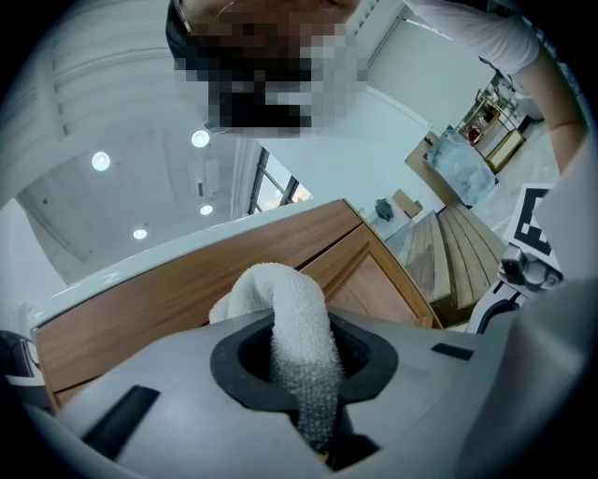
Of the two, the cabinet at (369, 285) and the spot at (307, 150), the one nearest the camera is the cabinet at (369, 285).
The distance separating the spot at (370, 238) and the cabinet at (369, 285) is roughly 0.11 meters.
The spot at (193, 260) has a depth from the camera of 0.13 meters.
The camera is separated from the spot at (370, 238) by 0.28 meters.
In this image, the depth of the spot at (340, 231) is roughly 0.26 meters.
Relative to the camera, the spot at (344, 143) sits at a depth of 2.39 meters.
